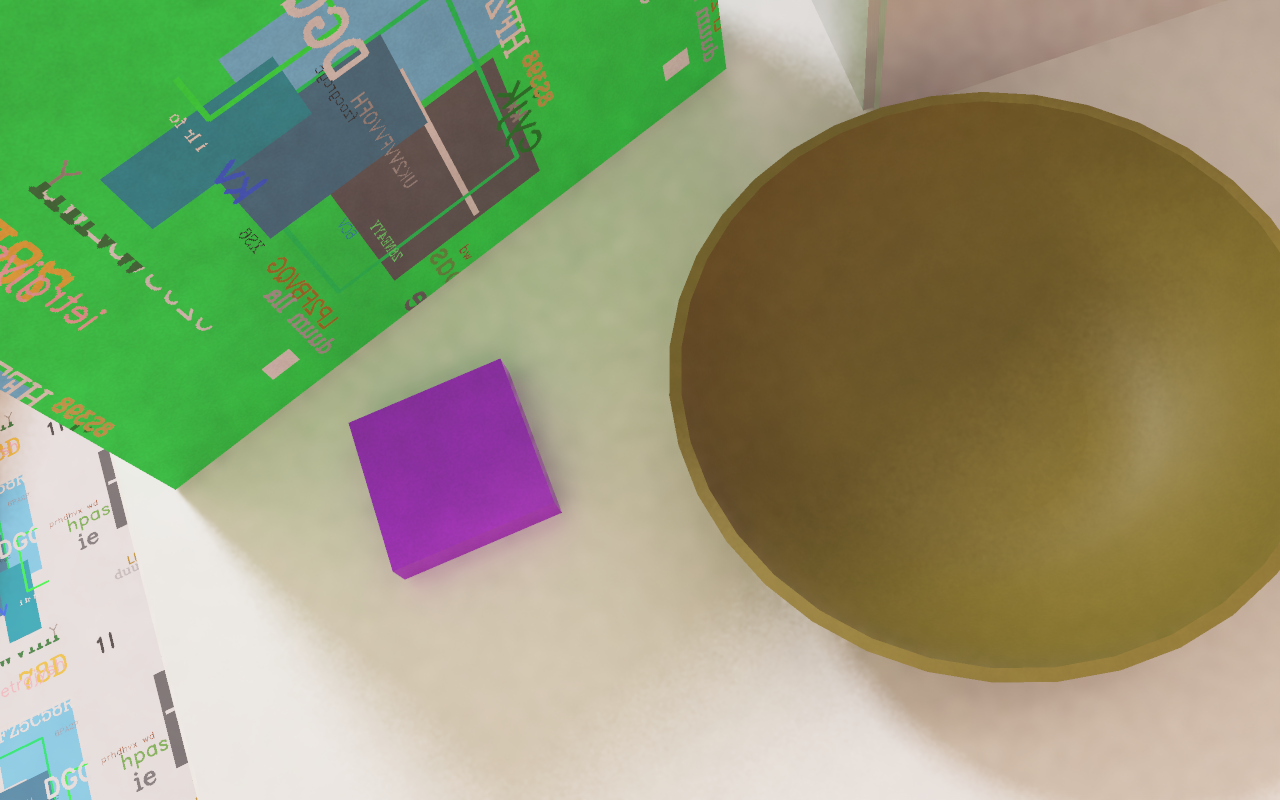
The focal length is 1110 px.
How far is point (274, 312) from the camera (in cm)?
30.0
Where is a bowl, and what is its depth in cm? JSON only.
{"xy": [990, 386], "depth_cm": 29.8}
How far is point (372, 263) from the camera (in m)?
0.312
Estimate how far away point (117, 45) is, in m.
0.216
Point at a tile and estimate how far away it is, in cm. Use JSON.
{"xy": [452, 469], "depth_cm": 30.7}
